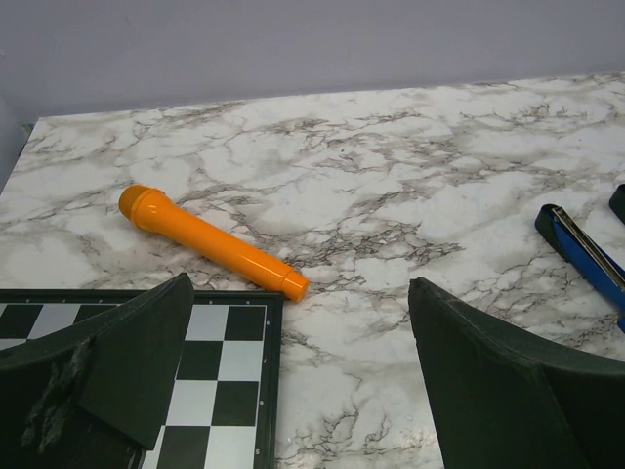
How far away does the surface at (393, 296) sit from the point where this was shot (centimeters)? approximately 39.3 centimeters
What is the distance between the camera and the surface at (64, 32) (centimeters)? approximately 50.9 centimeters
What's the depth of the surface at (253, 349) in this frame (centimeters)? approximately 33.7 centimeters
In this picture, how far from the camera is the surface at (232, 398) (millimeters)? approximately 312 millimeters
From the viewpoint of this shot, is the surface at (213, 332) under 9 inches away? no
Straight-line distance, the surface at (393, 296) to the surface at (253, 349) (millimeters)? approximately 150 millimeters
